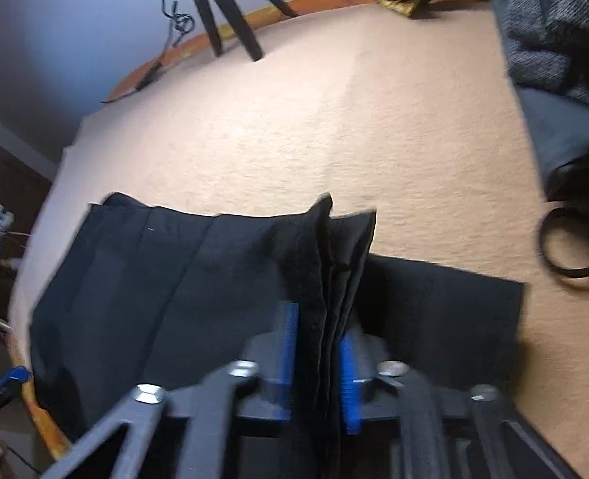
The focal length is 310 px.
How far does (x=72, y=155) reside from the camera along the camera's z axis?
1.590ft

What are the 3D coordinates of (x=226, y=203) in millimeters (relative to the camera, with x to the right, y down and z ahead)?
(-50, -26, 220)

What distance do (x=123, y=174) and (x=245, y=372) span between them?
328mm

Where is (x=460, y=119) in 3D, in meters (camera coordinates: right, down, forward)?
(0.105, -0.075, 0.162)

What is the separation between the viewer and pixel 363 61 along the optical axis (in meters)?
0.216

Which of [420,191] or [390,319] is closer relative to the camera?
[390,319]

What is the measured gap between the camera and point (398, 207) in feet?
0.532

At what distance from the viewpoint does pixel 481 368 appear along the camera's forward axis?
98 millimetres

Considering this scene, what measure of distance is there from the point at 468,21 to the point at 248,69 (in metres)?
0.225

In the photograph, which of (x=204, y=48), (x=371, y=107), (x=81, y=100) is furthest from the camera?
(x=81, y=100)

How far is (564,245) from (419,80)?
149 millimetres

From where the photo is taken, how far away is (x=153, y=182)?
278mm

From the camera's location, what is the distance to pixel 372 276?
131 mm

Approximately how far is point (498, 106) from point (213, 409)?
0.712ft

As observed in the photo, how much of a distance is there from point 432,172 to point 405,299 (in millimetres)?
81

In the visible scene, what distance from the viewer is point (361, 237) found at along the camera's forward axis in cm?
11.9

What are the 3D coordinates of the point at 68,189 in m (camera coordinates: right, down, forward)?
(-0.390, -0.080, 0.416)

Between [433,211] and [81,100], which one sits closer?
[433,211]

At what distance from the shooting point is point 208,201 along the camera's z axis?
23.0 cm

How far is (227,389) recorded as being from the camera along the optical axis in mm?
71

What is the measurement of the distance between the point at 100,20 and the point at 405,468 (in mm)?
664

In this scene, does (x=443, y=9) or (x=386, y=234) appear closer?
(x=386, y=234)

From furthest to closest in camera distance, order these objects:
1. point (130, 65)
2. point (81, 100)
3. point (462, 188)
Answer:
point (81, 100) → point (130, 65) → point (462, 188)
